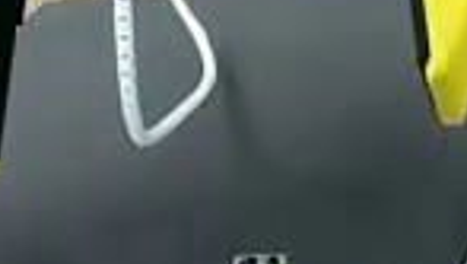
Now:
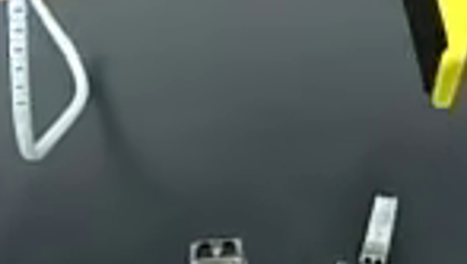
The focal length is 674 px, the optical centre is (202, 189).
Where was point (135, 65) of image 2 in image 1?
[268, 53]
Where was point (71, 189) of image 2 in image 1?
[188, 174]
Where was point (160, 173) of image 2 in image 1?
[275, 166]
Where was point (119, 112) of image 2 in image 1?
[247, 100]
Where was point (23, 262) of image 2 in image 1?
[131, 246]
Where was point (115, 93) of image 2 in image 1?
[245, 81]
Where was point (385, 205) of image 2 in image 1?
out of view
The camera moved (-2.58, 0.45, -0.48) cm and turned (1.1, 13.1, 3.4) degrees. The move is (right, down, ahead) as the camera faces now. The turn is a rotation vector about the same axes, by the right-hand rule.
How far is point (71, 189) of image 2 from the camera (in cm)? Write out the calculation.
Same point in image 1: (188, 174)
Lens distortion: small
Corrected for the turn = (188, 174) rotated by (-1.1, -13.1, -3.4) degrees = (30, 192)
Shift in x = 30 - 71 = -41 px
Pixels from centre = 30 - 202 = -172 px
Depth = (focal length * move right - pixels from centre * move ahead) / shift = (674 * (-2.58) - (-172) * (-0.48)) / (-41) = (-1738.92 - 82.56) / (-41) = -1821.48 / (-41) = 44.4 cm
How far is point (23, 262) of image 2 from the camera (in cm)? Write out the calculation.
Same point in image 1: (131, 246)
Lens distortion: too large to triangulate
Estimated depth: about 40.5 cm
